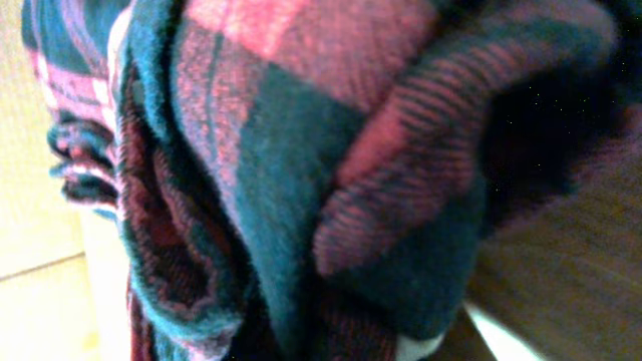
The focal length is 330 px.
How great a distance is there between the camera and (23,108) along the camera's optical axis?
38.0 centimetres

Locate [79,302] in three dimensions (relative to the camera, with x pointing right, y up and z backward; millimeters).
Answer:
(-395, -197, -522)

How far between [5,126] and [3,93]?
0.126 feet

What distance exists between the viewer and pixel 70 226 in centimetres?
46.9

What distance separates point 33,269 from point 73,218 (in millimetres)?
88

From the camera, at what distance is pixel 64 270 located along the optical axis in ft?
1.59

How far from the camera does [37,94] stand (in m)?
0.38

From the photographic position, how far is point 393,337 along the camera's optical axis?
5.9cm

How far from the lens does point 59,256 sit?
47.4 centimetres

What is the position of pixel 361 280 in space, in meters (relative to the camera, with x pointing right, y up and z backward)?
(0.007, -0.018, -0.058)

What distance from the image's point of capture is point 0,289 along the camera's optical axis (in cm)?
44.1

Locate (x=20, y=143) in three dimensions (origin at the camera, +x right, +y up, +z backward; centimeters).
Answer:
(-36.7, 4.5, -39.1)

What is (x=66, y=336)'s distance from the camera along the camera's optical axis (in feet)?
1.75

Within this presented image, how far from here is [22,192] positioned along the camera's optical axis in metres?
0.41
